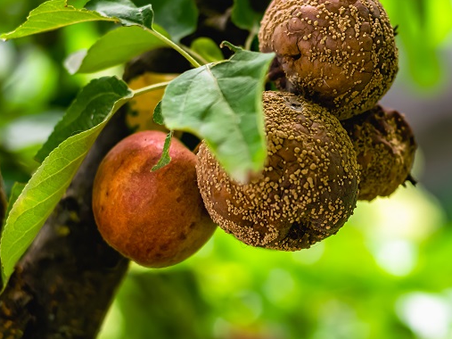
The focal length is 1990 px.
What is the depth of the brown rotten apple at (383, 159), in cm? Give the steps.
Edges: (373, 107), (392, 194)
Actual size ≈ 3.4 cm
Size in pixels = √((392 − 373)² + (194 − 107)²) = 89 px
Depth = focal length × actual size / size in pixels = 1990 × 3.4 / 89 = 76.0 cm
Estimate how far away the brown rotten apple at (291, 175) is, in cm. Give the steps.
Edges: (195, 172), (360, 172)
Actual size ≈ 5.9 cm
Size in pixels = 360 − 195 = 165 px
Depth = focal length × actual size / size in pixels = 1990 × 5.9 / 165 = 71.2 cm
